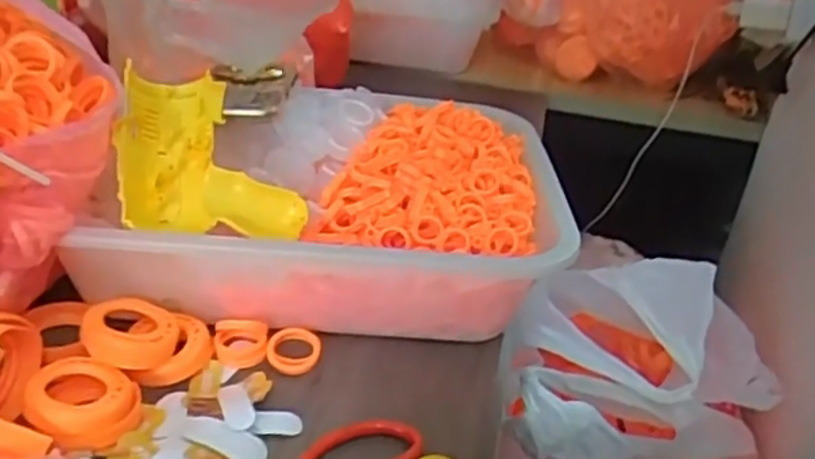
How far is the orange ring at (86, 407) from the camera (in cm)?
45.2
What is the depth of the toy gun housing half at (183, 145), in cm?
55.3
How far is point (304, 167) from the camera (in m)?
0.56
